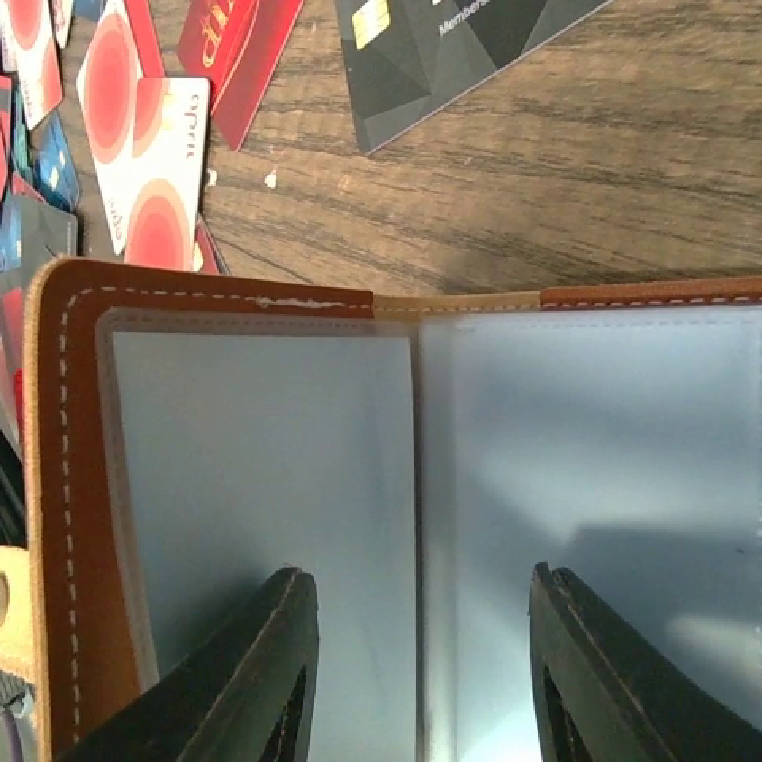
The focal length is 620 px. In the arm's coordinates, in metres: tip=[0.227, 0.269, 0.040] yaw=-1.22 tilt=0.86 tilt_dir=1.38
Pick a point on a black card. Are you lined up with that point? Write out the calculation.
Black card: pixel (418, 54)
Going straight down, the gripper lands at: (521, 565)
Error right in the image ≈ -0.024 m
Error up in the image ≈ 0.099 m
Image right, in the arm's axes = (cos(yaw), sin(yaw)) = (cos(-1.22), sin(-1.22)) = (0.344, -0.939)
Image up, in the arm's axes = (-sin(yaw), cos(yaw)) = (0.939, 0.344)
Move = error right * image right + error up * image up = -0.024 * (0.344, -0.939) + 0.099 * (0.939, 0.344) = (0.085, 0.057) m
Goal = tip + move = (0.227, 0.269) + (0.085, 0.057) = (0.312, 0.326) m
Distance to move = sqrt(0.085^2 + 0.057^2) = 0.102 m
Lined up (within 0.02 m)? 0.102 >= 0.02, so no
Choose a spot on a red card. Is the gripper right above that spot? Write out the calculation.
Red card: pixel (234, 40)
Going straight down, the gripper lands at: (521, 565)
Error right in the image ≈ -0.096 m
Error up in the image ≈ 0.128 m
Image right, in the arm's axes = (cos(yaw), sin(yaw)) = (cos(-1.22), sin(-1.22)) = (0.344, -0.939)
Image up, in the arm's axes = (-sin(yaw), cos(yaw)) = (0.939, 0.344)
Move = error right * image right + error up * image up = -0.096 * (0.344, -0.939) + 0.128 * (0.939, 0.344) = (0.087, 0.134) m
Goal = tip + move = (0.227, 0.269) + (0.087, 0.134) = (0.314, 0.403) m
Distance to move = sqrt(0.087^2 + 0.134^2) = 0.160 m
Lined up (within 0.02 m)? 0.160 >= 0.02, so no
